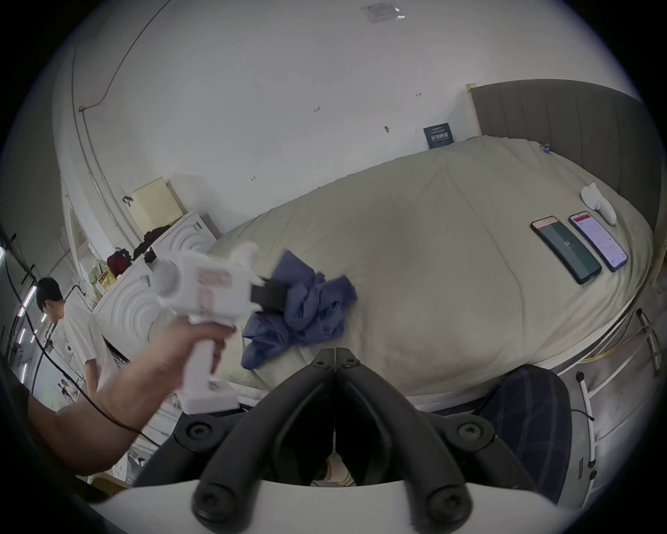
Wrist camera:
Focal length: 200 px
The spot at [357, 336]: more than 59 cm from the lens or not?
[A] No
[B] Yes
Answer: [A]
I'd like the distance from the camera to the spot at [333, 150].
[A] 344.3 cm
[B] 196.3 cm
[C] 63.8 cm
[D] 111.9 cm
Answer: [D]
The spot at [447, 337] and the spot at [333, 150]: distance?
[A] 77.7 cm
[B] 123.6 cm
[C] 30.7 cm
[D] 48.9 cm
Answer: [B]
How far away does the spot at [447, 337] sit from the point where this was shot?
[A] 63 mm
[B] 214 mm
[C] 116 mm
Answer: [B]
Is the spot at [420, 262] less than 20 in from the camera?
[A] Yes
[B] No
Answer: [A]
